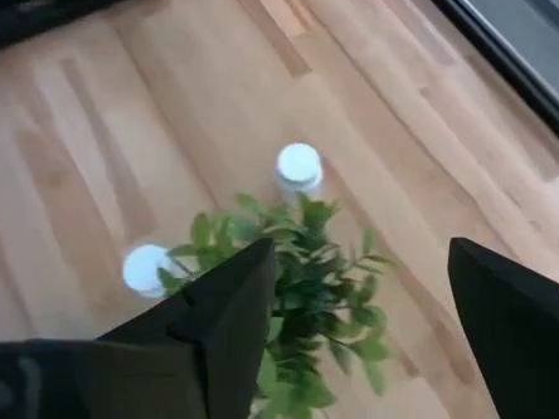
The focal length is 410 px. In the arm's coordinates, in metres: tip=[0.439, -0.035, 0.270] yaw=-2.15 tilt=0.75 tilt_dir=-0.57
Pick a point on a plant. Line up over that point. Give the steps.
Plant: at (325, 313)
Spot straight below the gripper: (349, 323)
Gap right in the image ≈ -0.016 m
Gap up in the image ≈ 0.005 m
Image right, in the arm's axes = (cos(yaw), sin(yaw)) = (cos(-2.15), sin(-2.15)) = (-0.547, -0.837)
Image up, in the arm's axes = (-sin(yaw), cos(yaw)) = (0.837, -0.547)
Move = gap right · image right + gap up · image up = -0.016 · (-0.547, -0.837) + 0.005 · (0.837, -0.547) = (0.013, 0.011) m
Target = tip + move = (0.439, -0.035) + (0.013, 0.011) = (0.452, -0.024) m
Distance to move = √(0.013² + 0.011²) = 0.017 m
Lined up before the move (within 0.02 m)? 0.017 < 0.02, so yes
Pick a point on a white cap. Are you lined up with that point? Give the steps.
White cap: at (146, 259)
Spot straight below the gripper: (349, 323)
Gap right in the image ≈ -0.154 m
Gap up in the image ≈ 0.047 m
Image right, in the arm's axes = (cos(yaw), sin(yaw)) = (cos(-2.15), sin(-2.15)) = (-0.547, -0.837)
Image up, in the arm's axes = (-sin(yaw), cos(yaw)) = (0.837, -0.547)
Move = gap right · image right + gap up · image up = -0.154 · (-0.547, -0.837) + 0.047 · (0.837, -0.547) = (0.124, 0.103) m
Target = tip + move = (0.439, -0.035) + (0.124, 0.103) = (0.563, 0.068) m
Distance to move = √(0.124² + 0.103²) = 0.161 m
Lined up (within 0.02 m)? 0.161 ≥ 0.02, so no
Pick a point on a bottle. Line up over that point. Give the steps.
Bottle: at (300, 171)
Spot straight below the gripper: (349, 323)
Gap right in the image ≈ -0.040 m
Gap up in the image ≈ 0.123 m
Image right, in the arm's axes = (cos(yaw), sin(yaw)) = (cos(-2.15), sin(-2.15)) = (-0.547, -0.837)
Image up, in the arm's axes = (-sin(yaw), cos(yaw)) = (0.837, -0.547)
Move = gap right · image right + gap up · image up = -0.040 · (-0.547, -0.837) + 0.123 · (0.837, -0.547) = (0.125, -0.034) m
Target = tip + move = (0.439, -0.035) + (0.125, -0.034) = (0.564, -0.069) m
Distance to move = √(0.125² + (-0.034)²) = 0.130 m
Lined up before the move (within 0.02 m)? 0.130 ≥ 0.02, so no
